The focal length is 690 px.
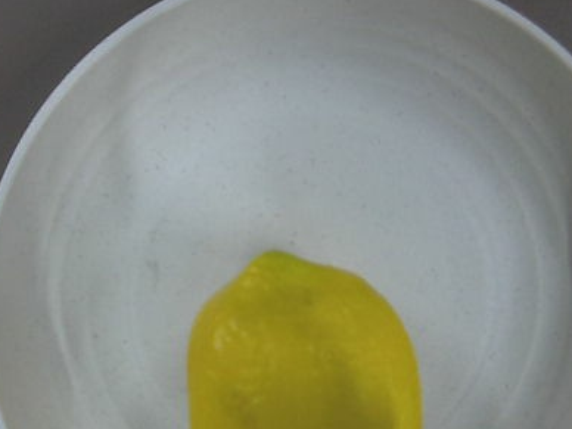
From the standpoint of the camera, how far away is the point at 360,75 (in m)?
0.212

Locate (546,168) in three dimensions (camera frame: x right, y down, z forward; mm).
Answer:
(78, -14, 217)

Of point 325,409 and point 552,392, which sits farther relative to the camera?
point 552,392

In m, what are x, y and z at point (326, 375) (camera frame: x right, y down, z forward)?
(0.009, 0.037, 0.160)

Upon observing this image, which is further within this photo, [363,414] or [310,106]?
[310,106]

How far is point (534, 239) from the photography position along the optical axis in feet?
0.729

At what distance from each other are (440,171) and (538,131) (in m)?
0.030

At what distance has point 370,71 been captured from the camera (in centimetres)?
21.2

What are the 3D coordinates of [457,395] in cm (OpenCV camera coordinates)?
(5.5, 5.9, 22.6)

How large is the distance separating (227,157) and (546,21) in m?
0.107

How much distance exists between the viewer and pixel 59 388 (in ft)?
0.670

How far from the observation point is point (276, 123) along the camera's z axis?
213mm

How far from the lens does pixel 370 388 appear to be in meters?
0.162

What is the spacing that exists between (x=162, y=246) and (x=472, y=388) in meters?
0.109

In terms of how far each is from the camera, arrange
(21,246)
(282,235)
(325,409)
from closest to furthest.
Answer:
(325,409)
(21,246)
(282,235)

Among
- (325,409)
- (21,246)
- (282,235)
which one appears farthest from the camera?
(282,235)

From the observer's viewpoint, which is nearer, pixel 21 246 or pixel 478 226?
pixel 21 246

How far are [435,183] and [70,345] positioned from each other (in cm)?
12.5

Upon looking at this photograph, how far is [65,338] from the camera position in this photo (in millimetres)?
207

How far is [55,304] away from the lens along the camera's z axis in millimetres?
205

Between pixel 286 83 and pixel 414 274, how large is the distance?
0.238 ft

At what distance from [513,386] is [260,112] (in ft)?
0.391

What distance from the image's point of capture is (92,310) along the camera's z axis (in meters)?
0.209
